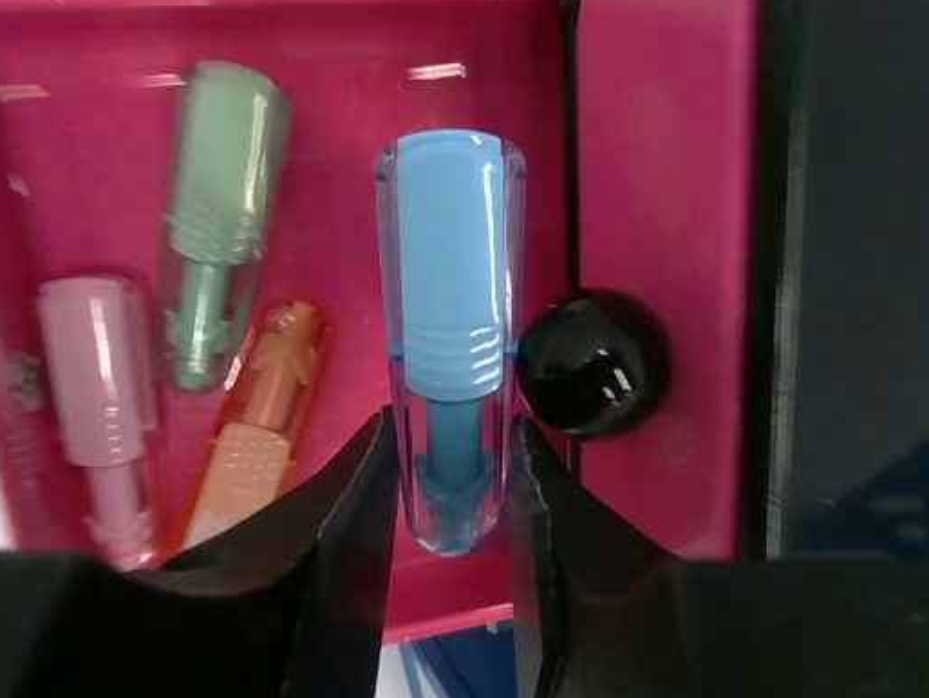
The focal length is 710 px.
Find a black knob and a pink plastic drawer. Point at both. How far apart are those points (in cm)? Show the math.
Black knob: at (595, 355), depth ~ 12.8 cm
Pink plastic drawer: at (44, 85), depth ~ 16.4 cm
Gap across the image ~ 13.9 cm
Depth gap = 16.4 - 12.8 = 3.6 cm
Total distance = sqrt(gap across the image**2 + depth gap**2) = sqrt(13.9**2 + 3.6**2) = 14.4 cm
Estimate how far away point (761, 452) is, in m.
0.124
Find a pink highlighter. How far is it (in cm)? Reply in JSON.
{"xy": [93, 315], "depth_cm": 17.2}
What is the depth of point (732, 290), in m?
0.121
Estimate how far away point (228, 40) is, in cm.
16.6
